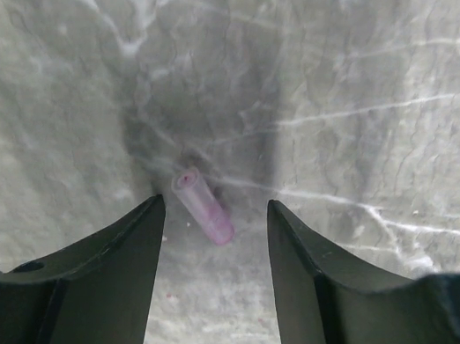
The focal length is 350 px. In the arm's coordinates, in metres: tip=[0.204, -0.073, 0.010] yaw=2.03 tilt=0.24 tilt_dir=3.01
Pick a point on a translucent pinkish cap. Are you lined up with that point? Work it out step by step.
Translucent pinkish cap: at (189, 187)
Where the gripper would land: (214, 201)
Offset right in the image ≈ -0.010 m
Offset up in the image ≈ 0.011 m
Image right, in the arm's axes = (cos(yaw), sin(yaw)) = (cos(2.03), sin(2.03)) = (-0.443, 0.896)
Image up, in the arm's axes = (-sin(yaw), cos(yaw)) = (-0.896, -0.443)
Move = offset right · image right + offset up · image up = -0.010 · (-0.443, 0.896) + 0.011 · (-0.896, -0.443) = (-0.005, -0.014) m
Target = tip + move = (0.204, -0.073) + (-0.005, -0.014) = (0.199, -0.087) m
Length of the move = √((-0.005)² + (-0.014)²) = 0.015 m
Lined up (within 0.02 m)? 0.015 < 0.02, so yes
